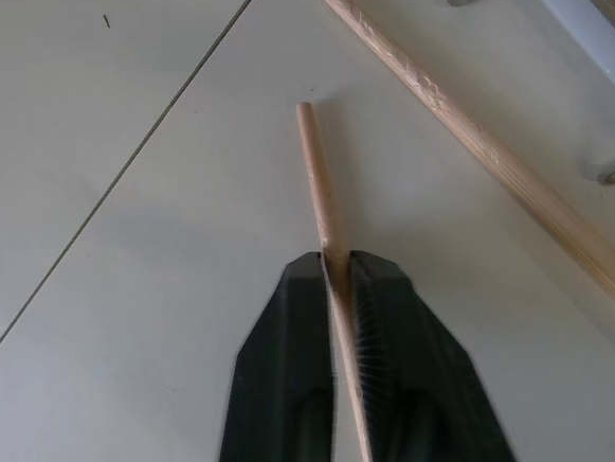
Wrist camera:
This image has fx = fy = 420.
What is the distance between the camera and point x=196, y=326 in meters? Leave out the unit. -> 0.116
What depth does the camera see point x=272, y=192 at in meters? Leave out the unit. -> 0.111
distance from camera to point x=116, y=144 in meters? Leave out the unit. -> 0.124
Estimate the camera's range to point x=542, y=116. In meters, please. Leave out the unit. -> 0.100
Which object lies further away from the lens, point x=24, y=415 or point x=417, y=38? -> point x=24, y=415
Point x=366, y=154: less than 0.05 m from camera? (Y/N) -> N.
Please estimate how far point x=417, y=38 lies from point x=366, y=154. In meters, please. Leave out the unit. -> 0.031
